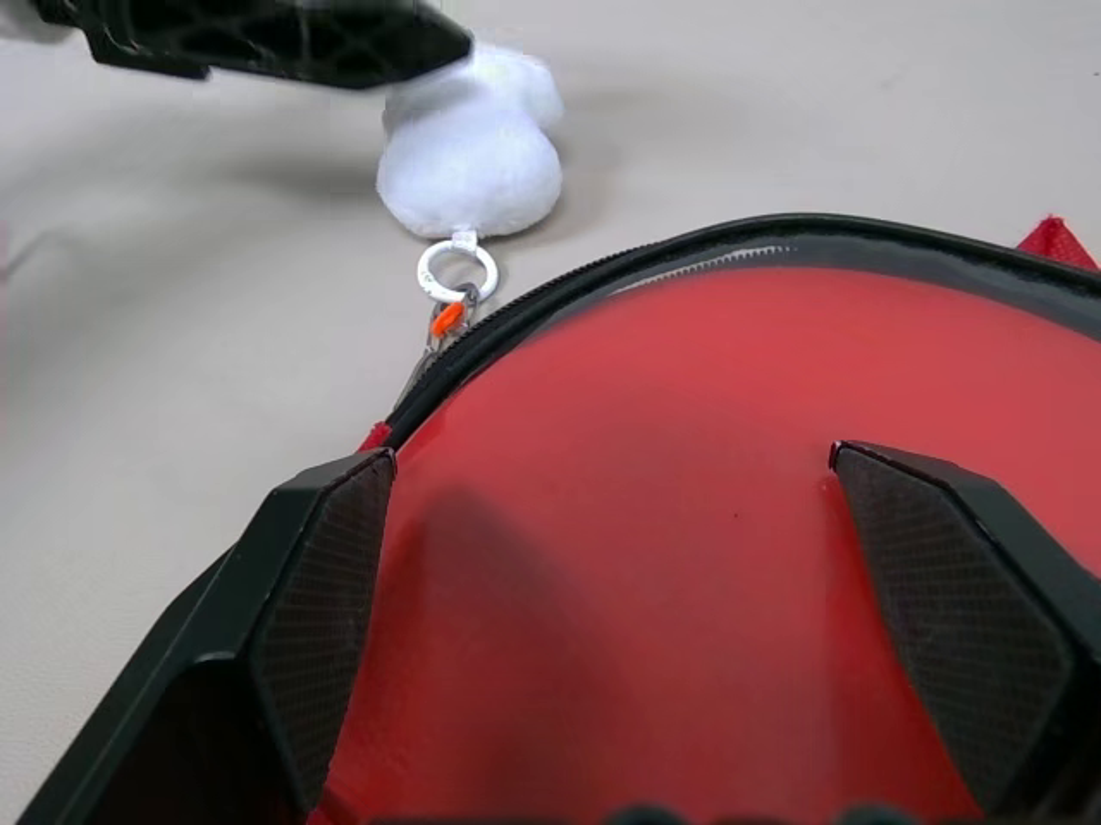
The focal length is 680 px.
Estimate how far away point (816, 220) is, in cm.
14.5
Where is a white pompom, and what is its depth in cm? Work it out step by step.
Location: (468, 162)
Edge pixels: (469, 61), (469, 229)
Span in pixels = 229 - 61 = 168 px
Real span ≈ 4.7 cm
Distance = focal length × real span / span in pixels = 680 × 4.7 / 168 = 19.0 cm
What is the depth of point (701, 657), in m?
0.089
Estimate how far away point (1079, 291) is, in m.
0.128
